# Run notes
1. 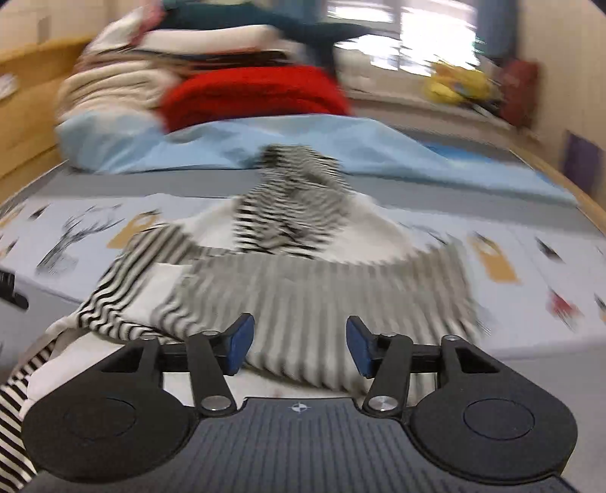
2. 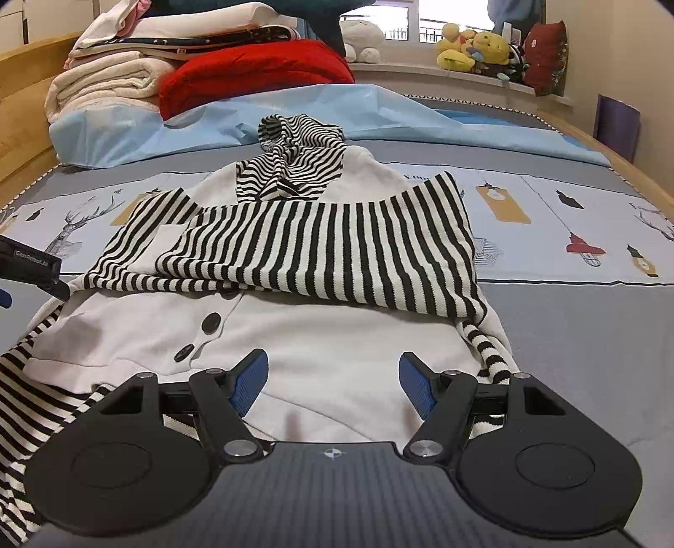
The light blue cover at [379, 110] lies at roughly 26.5 in from the camera.
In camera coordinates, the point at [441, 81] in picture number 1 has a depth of 42.4 in.
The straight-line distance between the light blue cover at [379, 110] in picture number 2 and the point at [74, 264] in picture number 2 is 28.1 in.
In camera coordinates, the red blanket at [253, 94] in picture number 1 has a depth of 27.3 in.
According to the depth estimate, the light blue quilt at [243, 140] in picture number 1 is 28.1 in from the camera.
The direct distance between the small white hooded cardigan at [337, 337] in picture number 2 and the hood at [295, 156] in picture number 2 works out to 17.4 in.
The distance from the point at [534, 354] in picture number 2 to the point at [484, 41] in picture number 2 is 57.2 in.
